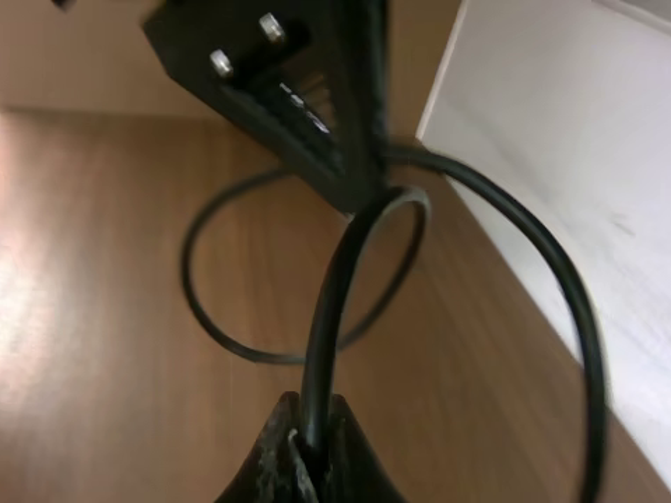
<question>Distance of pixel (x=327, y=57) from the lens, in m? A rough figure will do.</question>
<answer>0.13 m.</answer>
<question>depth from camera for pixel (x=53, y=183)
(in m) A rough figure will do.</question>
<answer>0.65 m.</answer>
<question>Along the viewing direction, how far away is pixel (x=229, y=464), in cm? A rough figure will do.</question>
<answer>41 cm.</answer>
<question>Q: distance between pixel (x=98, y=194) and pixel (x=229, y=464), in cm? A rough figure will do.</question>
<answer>44 cm.</answer>
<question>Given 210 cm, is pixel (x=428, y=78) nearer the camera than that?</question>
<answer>Yes.</answer>
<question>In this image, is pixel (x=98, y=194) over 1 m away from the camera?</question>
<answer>No.</answer>
